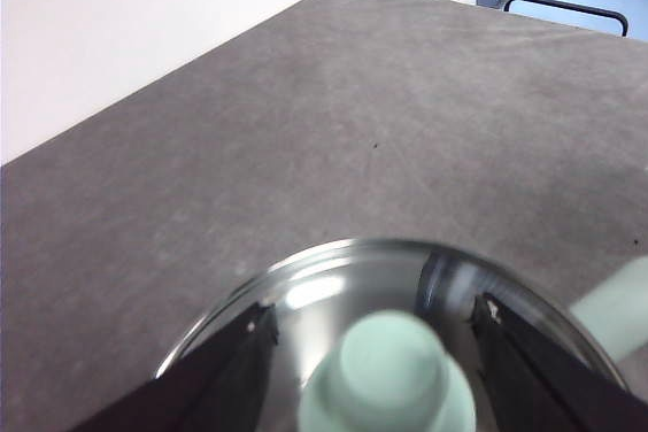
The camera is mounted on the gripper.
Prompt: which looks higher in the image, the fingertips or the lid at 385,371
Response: The fingertips.

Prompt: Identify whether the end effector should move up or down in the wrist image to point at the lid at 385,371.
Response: Down.

